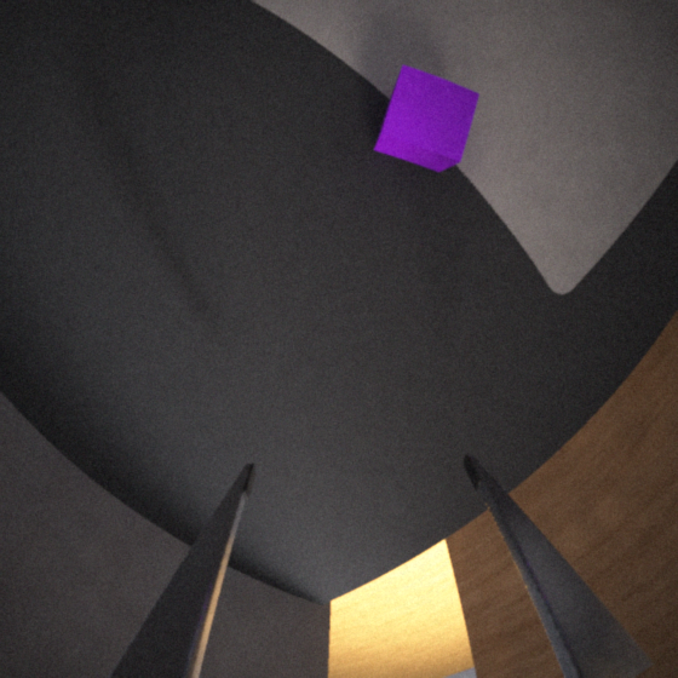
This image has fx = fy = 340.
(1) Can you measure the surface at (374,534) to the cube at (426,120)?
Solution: around 242 millimetres
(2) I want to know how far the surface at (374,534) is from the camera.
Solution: around 210 millimetres
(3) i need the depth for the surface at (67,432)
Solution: around 190 millimetres
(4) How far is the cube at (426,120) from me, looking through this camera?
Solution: around 98 millimetres
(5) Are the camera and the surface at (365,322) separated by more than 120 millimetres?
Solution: yes
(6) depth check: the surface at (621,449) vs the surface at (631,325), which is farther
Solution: the surface at (621,449)
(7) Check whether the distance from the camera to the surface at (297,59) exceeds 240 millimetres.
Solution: no
